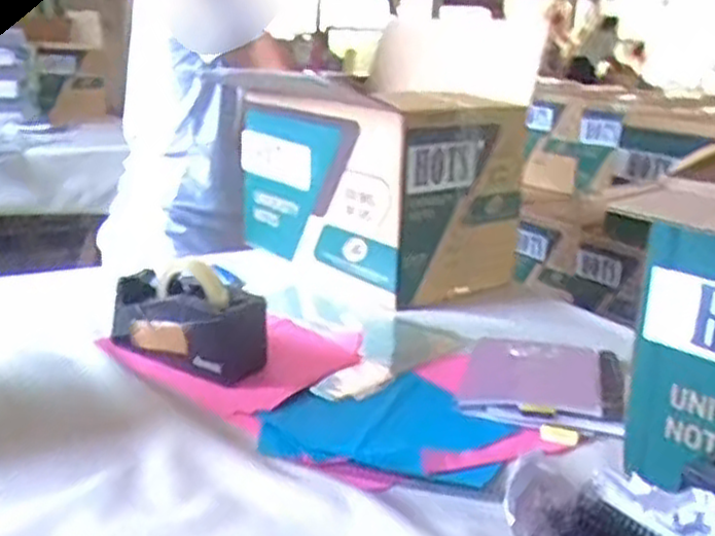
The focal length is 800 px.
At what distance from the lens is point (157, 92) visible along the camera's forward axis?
1.340m

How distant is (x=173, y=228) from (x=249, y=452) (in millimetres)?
705

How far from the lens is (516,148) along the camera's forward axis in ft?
3.850

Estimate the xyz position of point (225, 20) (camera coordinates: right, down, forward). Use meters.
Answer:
(-0.221, -0.416, 1.340)

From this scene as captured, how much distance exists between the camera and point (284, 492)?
702 mm

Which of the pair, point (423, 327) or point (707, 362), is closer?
point (707, 362)

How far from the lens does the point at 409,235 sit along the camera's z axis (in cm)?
110.3

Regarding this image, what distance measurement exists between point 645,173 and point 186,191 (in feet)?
3.257

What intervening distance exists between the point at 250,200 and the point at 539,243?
2.866ft

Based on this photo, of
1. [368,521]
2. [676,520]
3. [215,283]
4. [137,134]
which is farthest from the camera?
[137,134]

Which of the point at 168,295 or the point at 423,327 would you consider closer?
the point at 168,295

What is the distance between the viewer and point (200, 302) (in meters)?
0.916

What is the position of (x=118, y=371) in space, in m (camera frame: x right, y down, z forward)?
(-0.270, 0.117, 0.904)

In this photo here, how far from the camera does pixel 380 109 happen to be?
3.539 ft

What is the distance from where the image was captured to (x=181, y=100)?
1.330 metres

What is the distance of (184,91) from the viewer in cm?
132.7

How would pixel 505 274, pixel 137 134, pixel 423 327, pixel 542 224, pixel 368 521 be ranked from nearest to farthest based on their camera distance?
pixel 368 521, pixel 423 327, pixel 505 274, pixel 137 134, pixel 542 224

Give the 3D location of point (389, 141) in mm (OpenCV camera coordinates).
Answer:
(43, -171, 1081)

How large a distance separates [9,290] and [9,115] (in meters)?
1.545

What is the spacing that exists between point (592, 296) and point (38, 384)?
1403 mm

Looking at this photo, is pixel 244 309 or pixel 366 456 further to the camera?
pixel 244 309

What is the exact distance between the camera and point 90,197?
89.40 inches

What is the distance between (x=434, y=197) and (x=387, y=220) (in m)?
0.075
